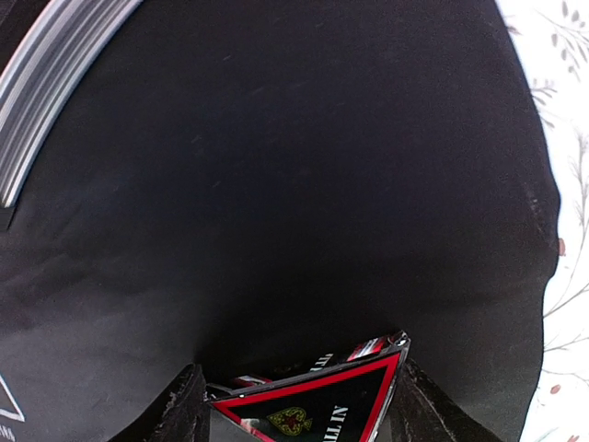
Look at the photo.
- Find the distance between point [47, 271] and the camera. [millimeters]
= 91
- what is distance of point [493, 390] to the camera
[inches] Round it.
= 4
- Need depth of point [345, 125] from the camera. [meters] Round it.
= 0.09
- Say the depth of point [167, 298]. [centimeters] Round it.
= 9
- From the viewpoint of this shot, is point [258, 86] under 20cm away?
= yes
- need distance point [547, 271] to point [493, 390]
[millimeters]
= 51
